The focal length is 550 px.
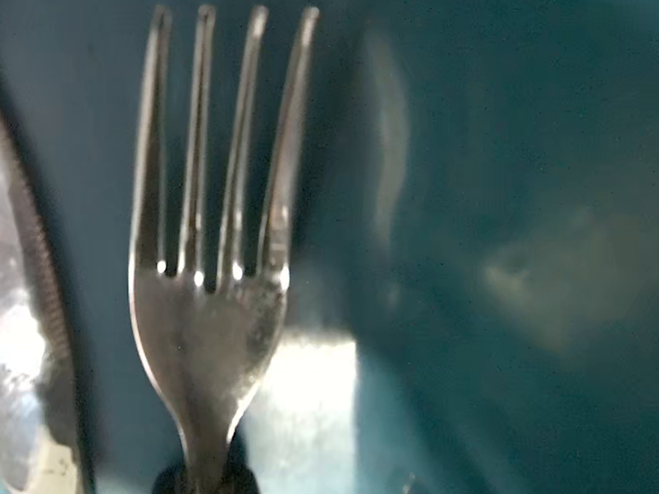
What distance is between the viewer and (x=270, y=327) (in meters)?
0.085

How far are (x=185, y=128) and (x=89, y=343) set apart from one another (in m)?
0.035

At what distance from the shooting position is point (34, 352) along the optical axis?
0.078 metres

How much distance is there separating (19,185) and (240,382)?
0.043 m

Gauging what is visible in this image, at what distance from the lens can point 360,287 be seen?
0.088 metres

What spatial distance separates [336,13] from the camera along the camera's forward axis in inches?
2.67

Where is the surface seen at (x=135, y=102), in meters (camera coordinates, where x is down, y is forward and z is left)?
(-0.018, 0.067, 0.025)

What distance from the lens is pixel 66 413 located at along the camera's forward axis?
0.082 meters

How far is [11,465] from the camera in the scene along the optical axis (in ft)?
0.279

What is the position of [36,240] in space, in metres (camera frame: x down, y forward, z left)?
(-0.001, 0.071, 0.041)

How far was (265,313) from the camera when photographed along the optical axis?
0.273ft

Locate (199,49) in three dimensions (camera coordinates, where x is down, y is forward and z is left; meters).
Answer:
(-0.023, 0.065, 0.016)

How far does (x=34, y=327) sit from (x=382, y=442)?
6.1 cm

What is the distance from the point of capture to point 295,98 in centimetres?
7.0

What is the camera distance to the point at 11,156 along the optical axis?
65 millimetres

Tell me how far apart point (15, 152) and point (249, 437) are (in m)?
0.058
